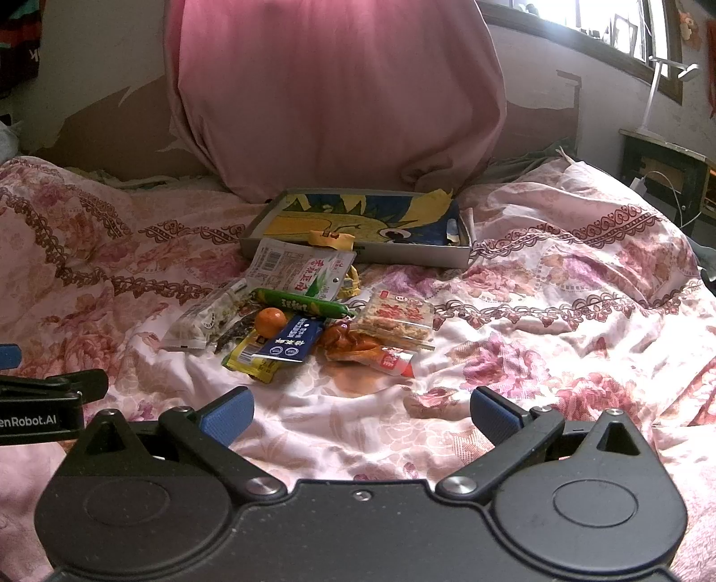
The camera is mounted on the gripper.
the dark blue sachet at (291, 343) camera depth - 31.2 centimetres
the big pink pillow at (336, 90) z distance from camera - 69.3 centimetres
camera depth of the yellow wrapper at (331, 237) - 46.3 centimetres
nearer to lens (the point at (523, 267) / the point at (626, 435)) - the point at (626, 435)
